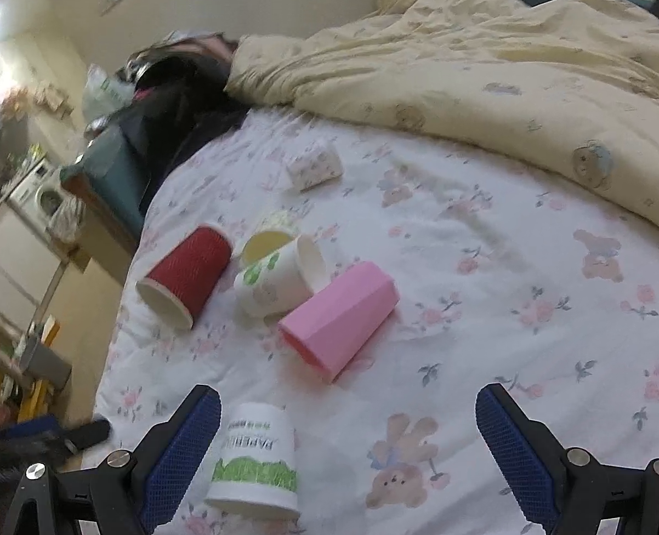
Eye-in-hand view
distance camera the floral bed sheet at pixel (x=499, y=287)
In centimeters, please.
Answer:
28.2 centimeters
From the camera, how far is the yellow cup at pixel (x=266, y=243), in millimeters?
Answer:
348 millimeters
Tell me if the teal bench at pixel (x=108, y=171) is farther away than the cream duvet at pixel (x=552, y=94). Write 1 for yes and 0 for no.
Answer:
1
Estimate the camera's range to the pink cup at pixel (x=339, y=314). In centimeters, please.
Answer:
26.3 centimeters
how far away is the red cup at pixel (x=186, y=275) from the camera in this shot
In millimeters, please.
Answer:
367 millimeters
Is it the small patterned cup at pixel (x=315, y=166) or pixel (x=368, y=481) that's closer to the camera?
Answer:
pixel (x=368, y=481)
